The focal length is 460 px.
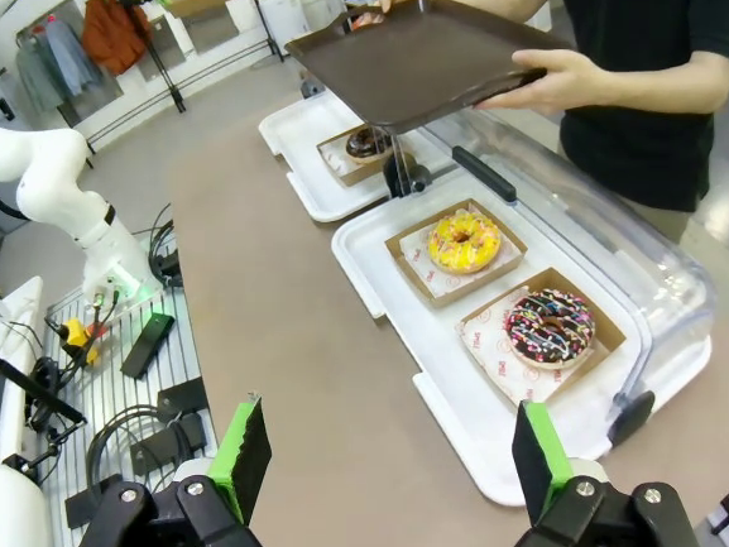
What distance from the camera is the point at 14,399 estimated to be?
31.02 inches

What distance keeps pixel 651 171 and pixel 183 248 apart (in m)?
0.818

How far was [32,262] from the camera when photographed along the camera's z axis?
2.697m

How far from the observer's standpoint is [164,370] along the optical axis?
2.646ft

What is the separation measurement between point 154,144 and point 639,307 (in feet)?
11.860

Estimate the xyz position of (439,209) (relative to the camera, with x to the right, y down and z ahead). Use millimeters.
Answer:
(108, -94, 657)

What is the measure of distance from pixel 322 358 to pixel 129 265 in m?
0.624

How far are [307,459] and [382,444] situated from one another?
0.085 meters

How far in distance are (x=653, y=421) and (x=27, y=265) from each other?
3.587 metres

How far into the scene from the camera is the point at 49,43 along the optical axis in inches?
111.39

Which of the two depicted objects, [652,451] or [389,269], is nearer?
[652,451]

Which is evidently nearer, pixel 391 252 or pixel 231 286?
pixel 391 252

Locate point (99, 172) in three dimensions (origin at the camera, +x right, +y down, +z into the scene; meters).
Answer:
(-2.194, -0.843, 3.305)

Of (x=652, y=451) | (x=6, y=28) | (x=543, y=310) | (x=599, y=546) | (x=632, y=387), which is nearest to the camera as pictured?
(x=599, y=546)

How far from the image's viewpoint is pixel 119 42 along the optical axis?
3157 mm

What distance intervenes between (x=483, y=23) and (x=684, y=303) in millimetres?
477

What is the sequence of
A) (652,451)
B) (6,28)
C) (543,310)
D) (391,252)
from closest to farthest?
(652,451) < (543,310) < (391,252) < (6,28)

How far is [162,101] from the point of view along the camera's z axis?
3.728 meters

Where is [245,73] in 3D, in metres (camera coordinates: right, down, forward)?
(-1.044, -1.755, 3.689)

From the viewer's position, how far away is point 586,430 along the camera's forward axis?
0.390 metres

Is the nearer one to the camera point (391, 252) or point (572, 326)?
point (572, 326)

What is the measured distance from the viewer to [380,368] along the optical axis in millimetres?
524

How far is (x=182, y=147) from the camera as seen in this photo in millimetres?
3007
